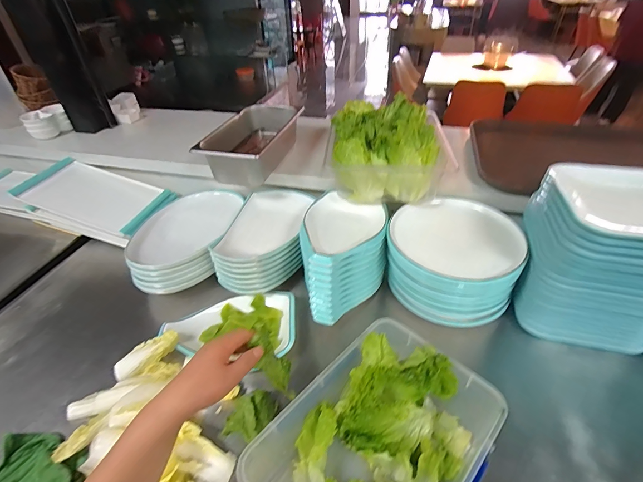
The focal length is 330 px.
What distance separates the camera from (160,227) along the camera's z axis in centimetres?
85.9

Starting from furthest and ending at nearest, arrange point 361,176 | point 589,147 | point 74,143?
1. point 74,143
2. point 589,147
3. point 361,176

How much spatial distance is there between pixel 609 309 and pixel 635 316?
0.130ft

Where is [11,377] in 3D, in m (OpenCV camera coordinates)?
(-0.589, 0.258, 0.644)

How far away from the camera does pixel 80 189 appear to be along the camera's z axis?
3.218 feet

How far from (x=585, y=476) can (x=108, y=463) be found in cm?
62.0

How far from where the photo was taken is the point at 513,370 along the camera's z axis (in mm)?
670

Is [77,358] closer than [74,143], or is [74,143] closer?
[77,358]

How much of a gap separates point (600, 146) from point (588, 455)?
93.0 centimetres

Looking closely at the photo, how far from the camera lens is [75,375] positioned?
650 millimetres

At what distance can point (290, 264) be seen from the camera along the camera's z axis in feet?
2.470

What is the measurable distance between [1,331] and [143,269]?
30.4 cm

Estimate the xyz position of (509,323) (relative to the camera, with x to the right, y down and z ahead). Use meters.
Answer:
(0.397, 0.174, 0.709)

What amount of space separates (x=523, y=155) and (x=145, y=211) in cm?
121.0

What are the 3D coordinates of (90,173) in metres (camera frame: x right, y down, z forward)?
(-0.681, -0.201, 0.983)

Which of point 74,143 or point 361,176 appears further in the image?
point 74,143

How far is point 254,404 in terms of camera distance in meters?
0.552

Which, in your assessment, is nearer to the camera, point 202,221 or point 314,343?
point 314,343

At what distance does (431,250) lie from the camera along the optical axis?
0.753m

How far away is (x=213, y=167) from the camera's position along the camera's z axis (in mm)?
798

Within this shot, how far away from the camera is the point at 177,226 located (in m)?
0.876

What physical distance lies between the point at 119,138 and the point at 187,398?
3.859 feet

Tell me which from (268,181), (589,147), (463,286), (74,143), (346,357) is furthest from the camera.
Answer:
(74,143)
